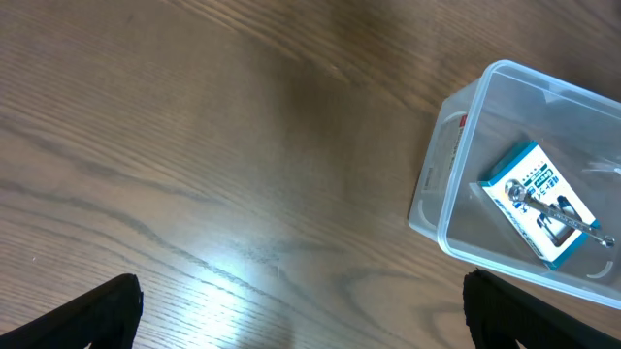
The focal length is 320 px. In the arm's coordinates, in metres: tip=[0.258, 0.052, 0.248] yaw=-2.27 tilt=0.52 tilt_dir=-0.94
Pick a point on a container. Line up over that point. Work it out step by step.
Container: pixel (518, 106)
Spot straight below the gripper: (279, 214)
Offset right in the image ≈ 0.277 m
Offset up in the image ≈ 0.130 m
Image right, in the arm's axes = (cos(yaw), sin(yaw)) = (cos(-2.27), sin(-2.27)) = (-0.644, -0.765)
Image up, in the arm's axes = (-sin(yaw), cos(yaw)) = (0.765, -0.644)
Move = offset right × image right + offset up × image up = 0.277 × (-0.644, -0.765) + 0.130 × (0.765, -0.644) = (-0.079, -0.296) m
Target = tip + move = (0.258, 0.052) + (-0.079, -0.296) = (0.179, -0.244) m
Distance to move = √((-0.079)² + (-0.296)²) = 0.306 m
Lined up already (within 0.02 m)? 0.306 ≥ 0.02, so no
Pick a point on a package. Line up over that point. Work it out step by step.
Package: pixel (553, 238)
Spot straight below the gripper: (279, 214)
Offset right in the image ≈ 0.314 m
Offset up in the image ≈ -0.026 m
Image right, in the arm's axes = (cos(yaw), sin(yaw)) = (cos(-2.27), sin(-2.27)) = (-0.644, -0.765)
Image up, in the arm's axes = (-sin(yaw), cos(yaw)) = (0.765, -0.644)
Move = offset right × image right + offset up × image up = 0.314 × (-0.644, -0.765) + (-0.026) × (0.765, -0.644) = (-0.222, -0.223) m
Target = tip + move = (0.258, 0.052) + (-0.222, -0.223) = (0.036, -0.171) m
Distance to move = √((-0.222)² + (-0.223)²) = 0.315 m
Lined up already (within 0.02 m)? 0.315 ≥ 0.02, so no
